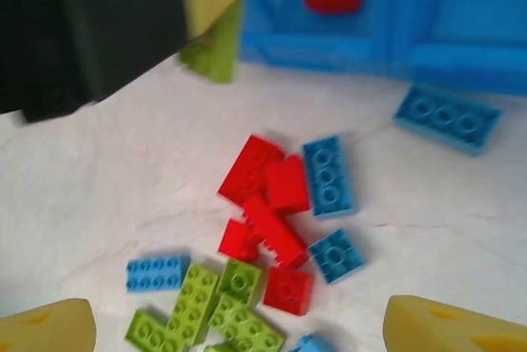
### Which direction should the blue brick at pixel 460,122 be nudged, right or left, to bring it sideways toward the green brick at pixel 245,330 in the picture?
left

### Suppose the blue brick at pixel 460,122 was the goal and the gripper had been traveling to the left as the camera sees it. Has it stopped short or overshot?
overshot

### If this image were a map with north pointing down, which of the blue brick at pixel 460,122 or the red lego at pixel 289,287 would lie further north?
the red lego

